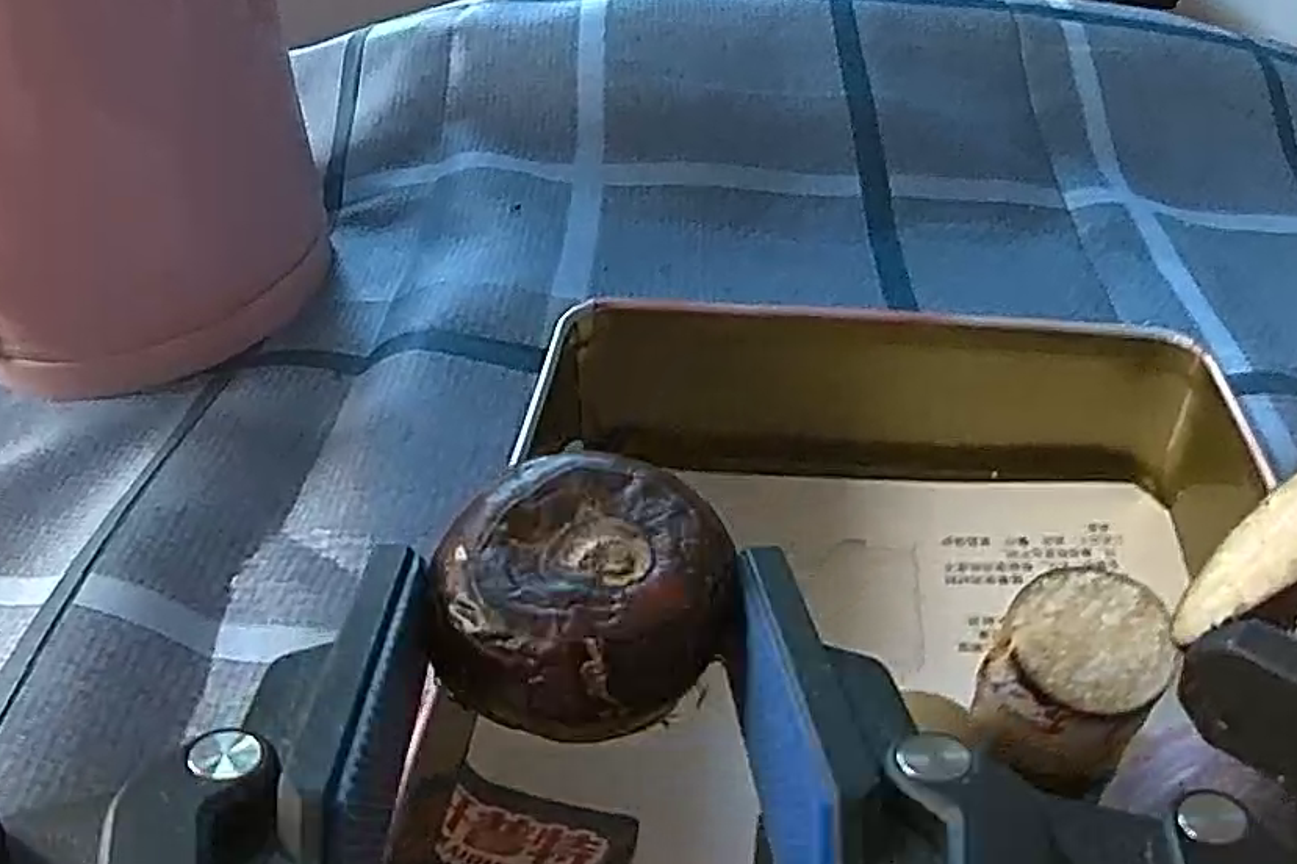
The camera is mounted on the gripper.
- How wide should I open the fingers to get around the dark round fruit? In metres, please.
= 0.036
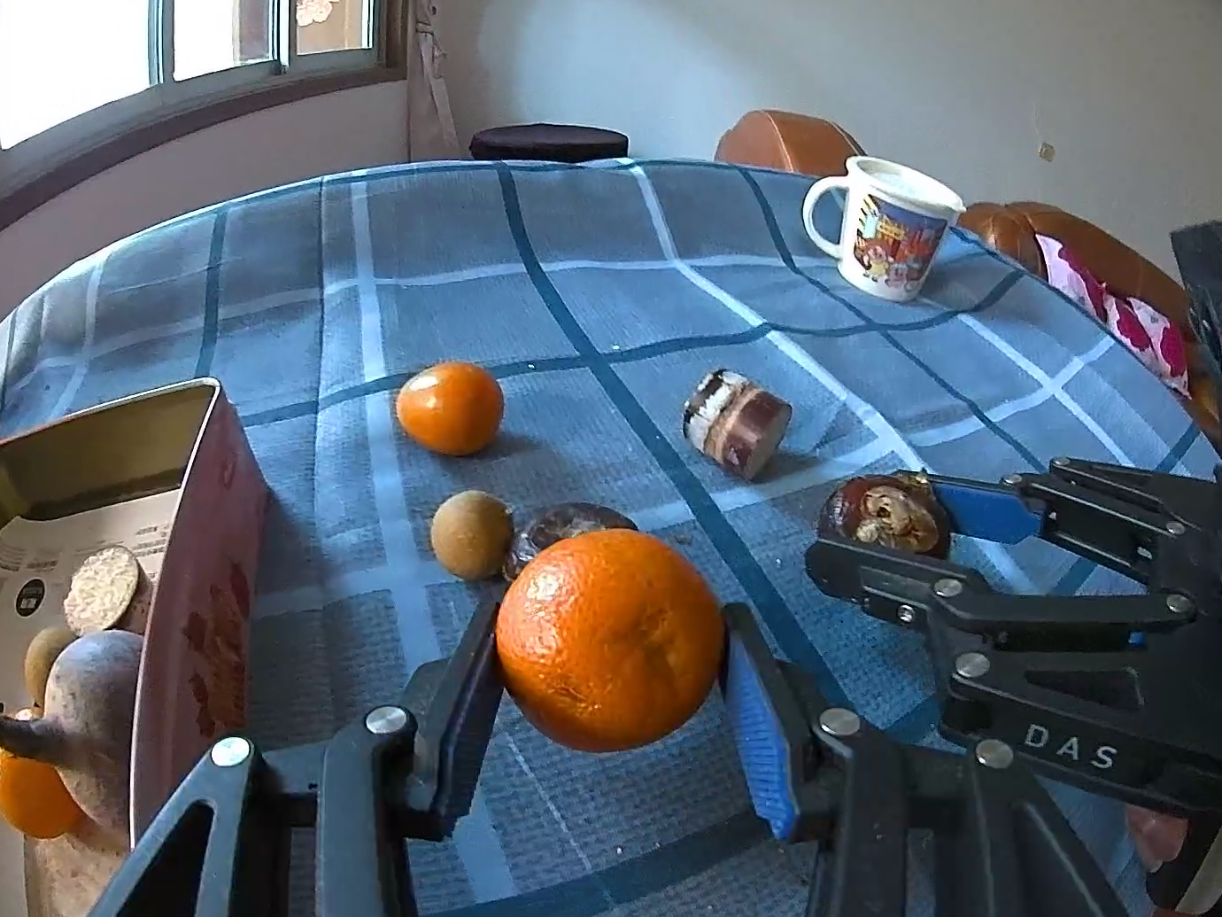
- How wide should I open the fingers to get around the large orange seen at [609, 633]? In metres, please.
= 0.043
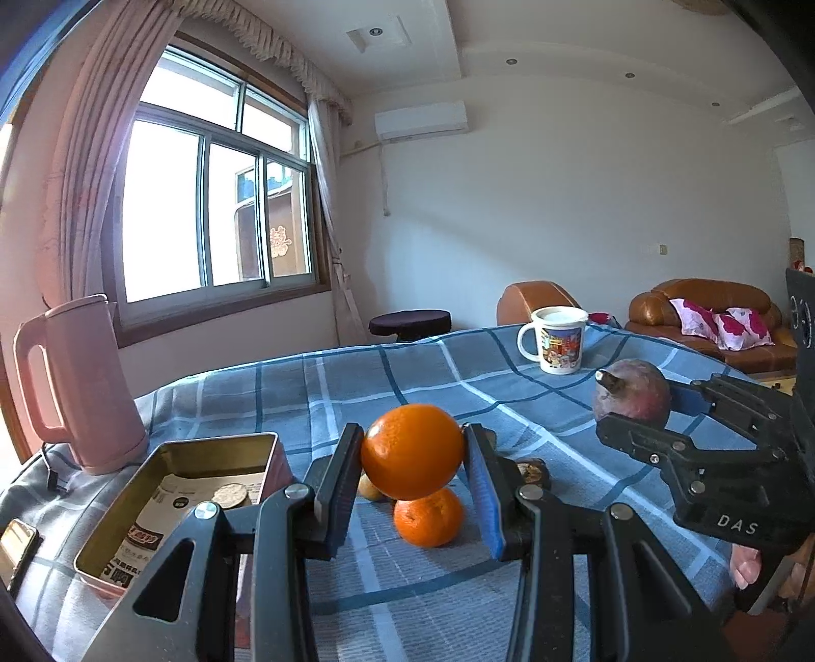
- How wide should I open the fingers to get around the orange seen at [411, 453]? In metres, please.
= 0.037
